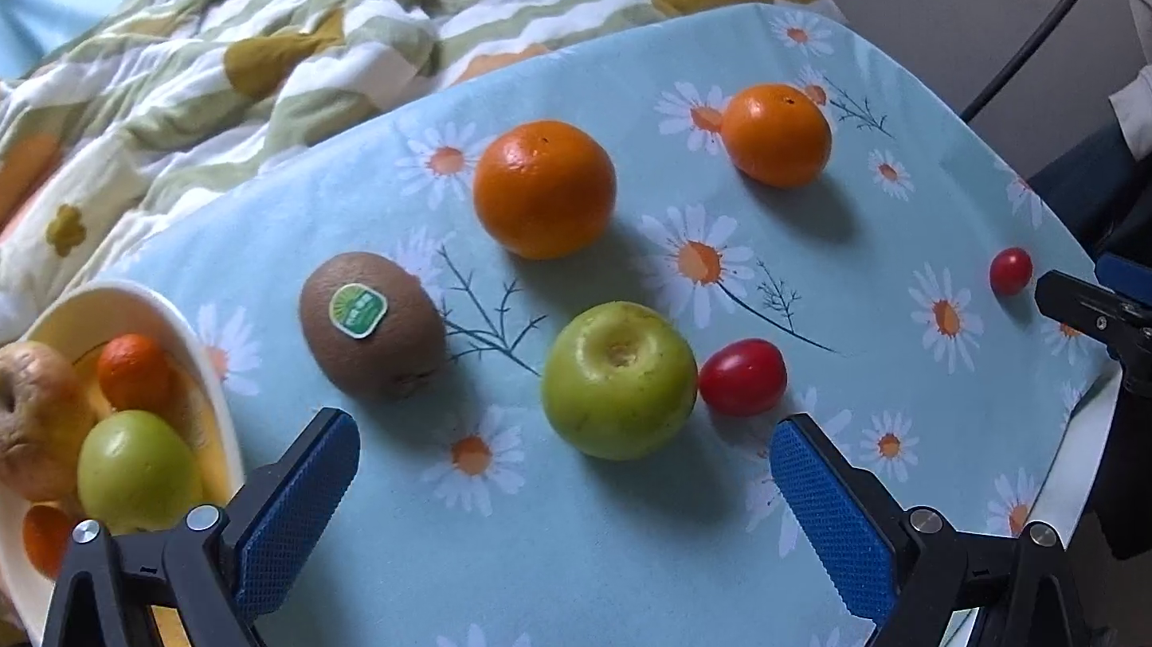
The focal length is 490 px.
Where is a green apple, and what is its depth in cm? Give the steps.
Location: (617, 381)
Edge pixels: (562, 439), (674, 327)
Apparent span = √((674 − 562)² + (439 − 327)²) = 158 px
Actual span ≈ 5.1 cm
Distance from the camera = focal length × actual span / apparent span = 490 × 5.1 / 158 = 15.8 cm
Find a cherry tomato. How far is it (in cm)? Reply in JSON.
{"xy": [742, 376], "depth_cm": 17.0}
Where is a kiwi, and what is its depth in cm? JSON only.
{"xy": [371, 325], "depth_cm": 15.6}
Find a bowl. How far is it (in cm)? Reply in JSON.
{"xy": [203, 361], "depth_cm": 14.2}
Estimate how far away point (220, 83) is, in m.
0.46
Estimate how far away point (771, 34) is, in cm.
31.9
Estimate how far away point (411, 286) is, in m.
0.17
